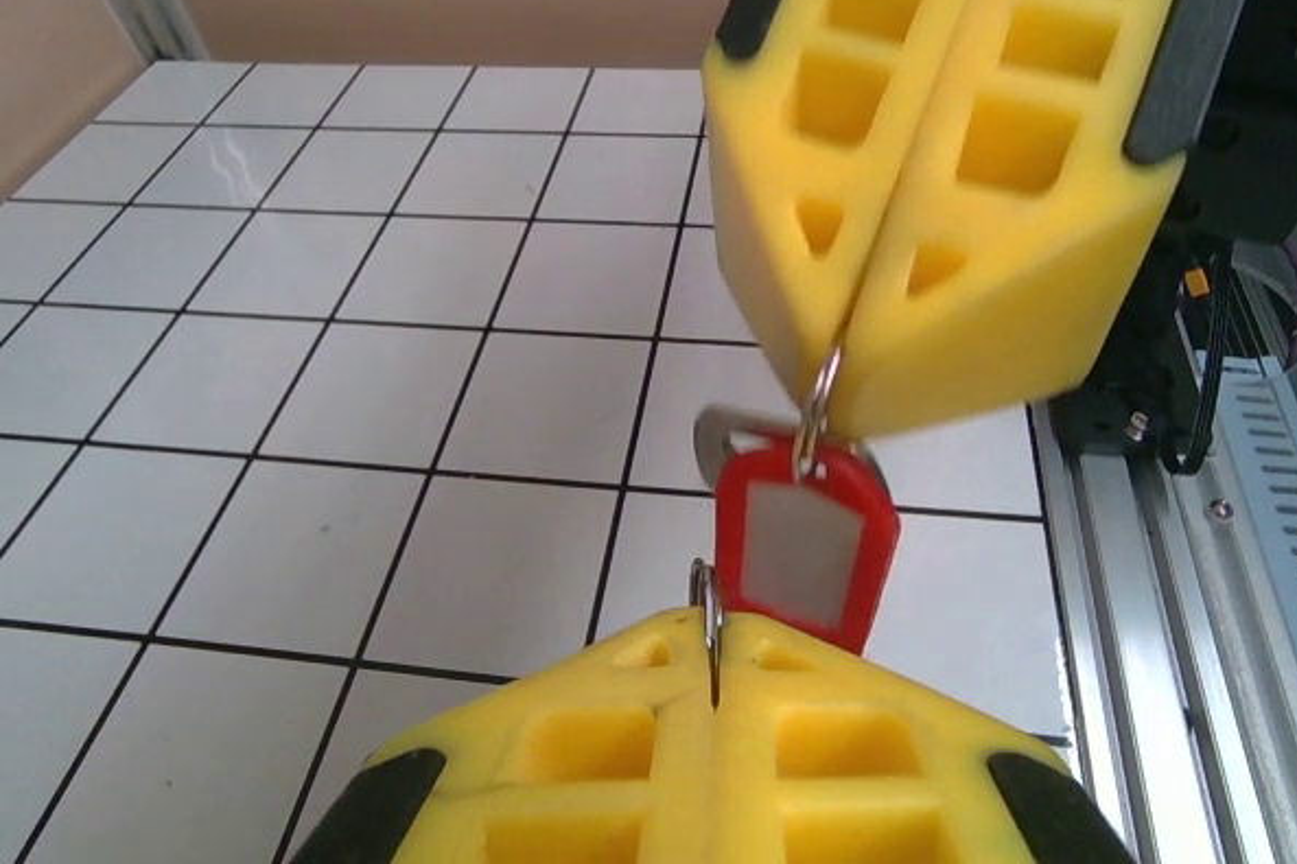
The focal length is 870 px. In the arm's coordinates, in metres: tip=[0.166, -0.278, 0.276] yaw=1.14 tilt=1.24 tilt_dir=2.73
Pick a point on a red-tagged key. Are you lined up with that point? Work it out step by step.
Red-tagged key: pixel (805, 547)
Going straight down, the gripper lands: below the picture
Offset right in the picture: about 0.012 m
Offset up in the picture: about 0.013 m
Picture right, in the arm's axes = (cos(yaw), sin(yaw)) = (cos(1.14), sin(1.14)) = (0.418, 0.909)
Picture up, in the arm's axes = (-sin(yaw), cos(yaw)) = (-0.909, 0.418)
Move = offset right * picture right + offset up * picture up = 0.012 * (0.418, 0.909) + 0.013 * (-0.909, 0.418) = (-0.007, 0.016) m
Goal = tip + move = (0.166, -0.278) + (-0.007, 0.016) = (0.159, -0.262) m
Length of the move = sqrt((-0.007)^2 + 0.016^2) = 0.017 m
Lined up (within 0.02 m)? 0.017 < 0.02, so yes
